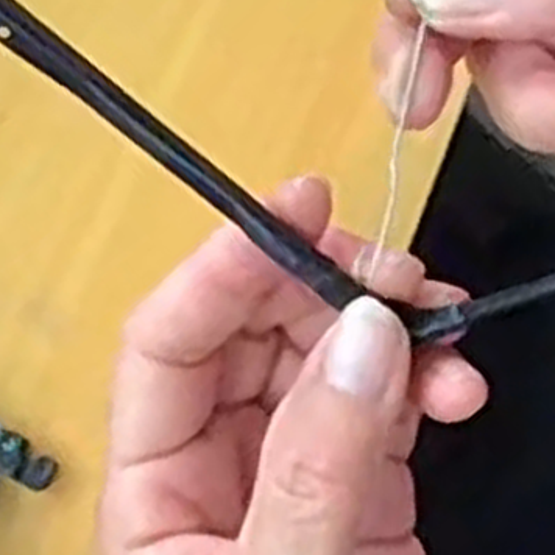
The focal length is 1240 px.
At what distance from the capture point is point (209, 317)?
0.232 metres

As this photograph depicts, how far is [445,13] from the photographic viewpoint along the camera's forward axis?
22.1 cm

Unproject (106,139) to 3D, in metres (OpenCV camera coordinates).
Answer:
(-0.044, -0.036, 0.318)

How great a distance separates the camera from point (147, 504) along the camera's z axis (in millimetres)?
241

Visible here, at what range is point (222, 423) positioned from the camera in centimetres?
25.7

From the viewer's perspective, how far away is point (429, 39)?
0.226m

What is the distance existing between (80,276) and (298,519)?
0.116m

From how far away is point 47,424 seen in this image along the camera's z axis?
303mm

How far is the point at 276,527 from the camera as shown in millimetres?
217

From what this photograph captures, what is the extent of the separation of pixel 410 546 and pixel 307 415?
60 millimetres

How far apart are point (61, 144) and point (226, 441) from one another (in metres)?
0.103

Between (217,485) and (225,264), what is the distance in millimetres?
47

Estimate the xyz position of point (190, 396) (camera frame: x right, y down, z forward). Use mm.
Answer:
(-17, 23, 241)

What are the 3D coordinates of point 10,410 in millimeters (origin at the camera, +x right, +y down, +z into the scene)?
(-65, 32, 303)

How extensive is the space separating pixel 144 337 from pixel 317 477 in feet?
0.142

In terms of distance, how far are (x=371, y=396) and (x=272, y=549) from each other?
0.102ft

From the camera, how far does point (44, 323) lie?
12.13 inches

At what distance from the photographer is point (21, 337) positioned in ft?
1.007
